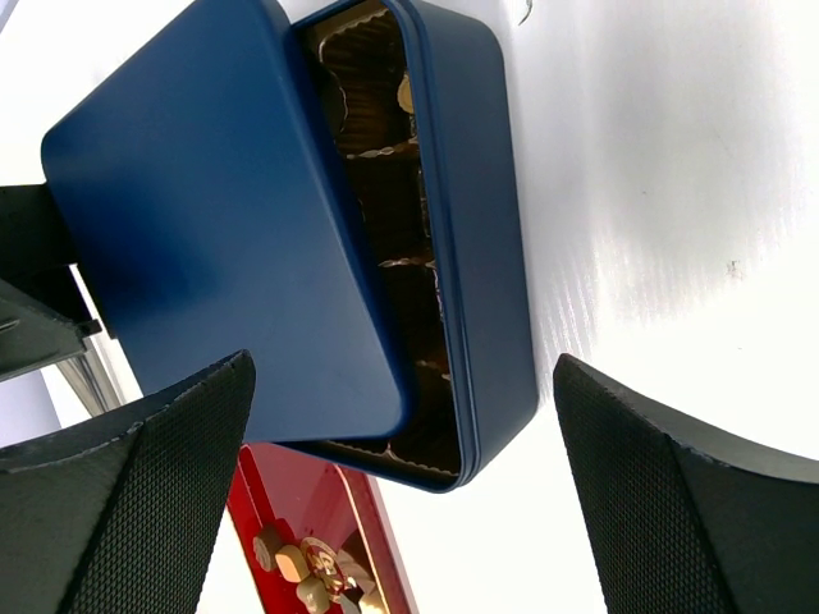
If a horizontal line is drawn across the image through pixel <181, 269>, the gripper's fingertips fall below it.
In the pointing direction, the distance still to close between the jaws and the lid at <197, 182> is 0.093 m.
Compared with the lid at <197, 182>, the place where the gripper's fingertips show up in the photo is lower.
